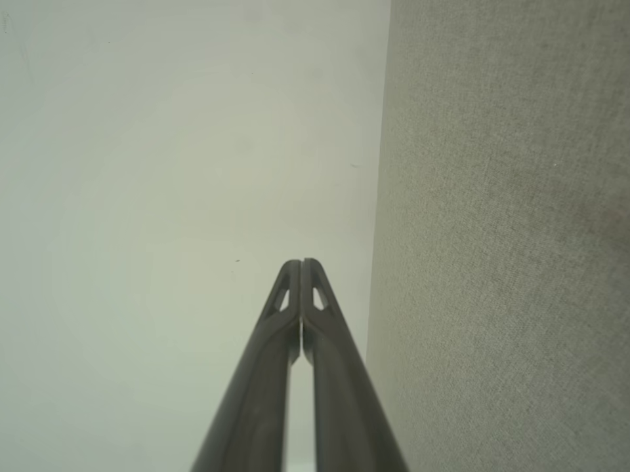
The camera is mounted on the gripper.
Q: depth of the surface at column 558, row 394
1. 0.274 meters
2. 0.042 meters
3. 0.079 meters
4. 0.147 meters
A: 4.
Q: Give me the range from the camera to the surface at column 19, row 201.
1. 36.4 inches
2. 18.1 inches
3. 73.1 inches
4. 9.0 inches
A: 2.
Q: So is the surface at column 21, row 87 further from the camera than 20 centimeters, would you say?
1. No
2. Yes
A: 2.
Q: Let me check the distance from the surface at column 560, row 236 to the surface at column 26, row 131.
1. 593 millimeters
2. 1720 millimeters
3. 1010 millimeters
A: 1.
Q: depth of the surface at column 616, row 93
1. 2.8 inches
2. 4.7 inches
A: 2.
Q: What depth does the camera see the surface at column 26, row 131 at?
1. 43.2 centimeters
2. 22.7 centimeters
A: 1.
